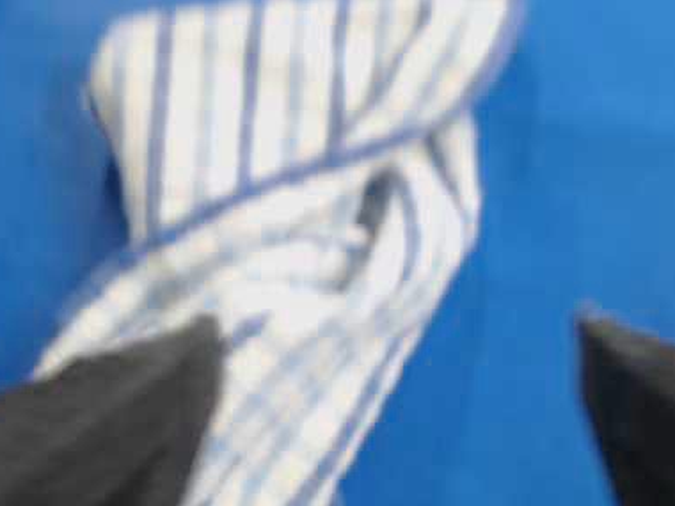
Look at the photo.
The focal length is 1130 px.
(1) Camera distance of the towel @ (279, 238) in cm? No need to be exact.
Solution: About 33 cm
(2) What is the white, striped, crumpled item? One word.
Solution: Towel
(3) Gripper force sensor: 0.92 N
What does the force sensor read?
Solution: 0.92 N
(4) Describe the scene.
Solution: A crumpled white towel with blue stripes lies twisted on a plain blue surface. Two dark gripper fingers reach in from the lower left and right edges. The image is quite blurry.
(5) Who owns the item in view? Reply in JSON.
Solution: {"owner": null, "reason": "can't tell from the photo"}
